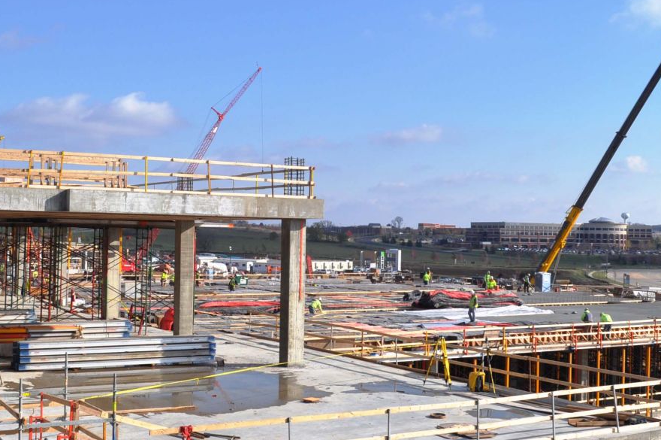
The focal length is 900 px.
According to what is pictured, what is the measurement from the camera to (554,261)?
235ft

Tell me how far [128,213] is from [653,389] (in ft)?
105

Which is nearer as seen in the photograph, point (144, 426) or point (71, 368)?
point (144, 426)

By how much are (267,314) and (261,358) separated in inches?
927

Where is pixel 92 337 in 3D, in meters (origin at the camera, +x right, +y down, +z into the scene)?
(-6.53, 3.22, 24.74)

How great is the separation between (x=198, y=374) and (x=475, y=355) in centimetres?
1377

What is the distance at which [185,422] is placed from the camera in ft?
54.7

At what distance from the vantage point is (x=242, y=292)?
212 feet

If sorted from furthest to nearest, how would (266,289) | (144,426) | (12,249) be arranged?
(266,289) > (12,249) > (144,426)

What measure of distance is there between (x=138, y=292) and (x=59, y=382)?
1125 inches

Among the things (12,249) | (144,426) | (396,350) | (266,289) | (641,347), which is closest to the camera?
(144,426)

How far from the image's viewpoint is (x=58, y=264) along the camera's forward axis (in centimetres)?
3942

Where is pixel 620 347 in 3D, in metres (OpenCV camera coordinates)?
(14.16, 6.25, 44.11)

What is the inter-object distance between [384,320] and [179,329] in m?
20.1

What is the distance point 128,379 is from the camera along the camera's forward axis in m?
22.0

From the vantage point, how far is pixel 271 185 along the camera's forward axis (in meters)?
24.4

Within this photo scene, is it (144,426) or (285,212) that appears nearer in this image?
(144,426)

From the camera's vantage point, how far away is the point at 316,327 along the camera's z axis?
1514 inches

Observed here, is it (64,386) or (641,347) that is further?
(641,347)

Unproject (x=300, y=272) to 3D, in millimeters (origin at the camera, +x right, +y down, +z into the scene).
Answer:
(-792, 1403, 24061)

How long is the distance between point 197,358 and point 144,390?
4.17 m

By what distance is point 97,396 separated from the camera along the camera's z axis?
62.0ft

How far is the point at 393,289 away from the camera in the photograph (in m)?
76.3
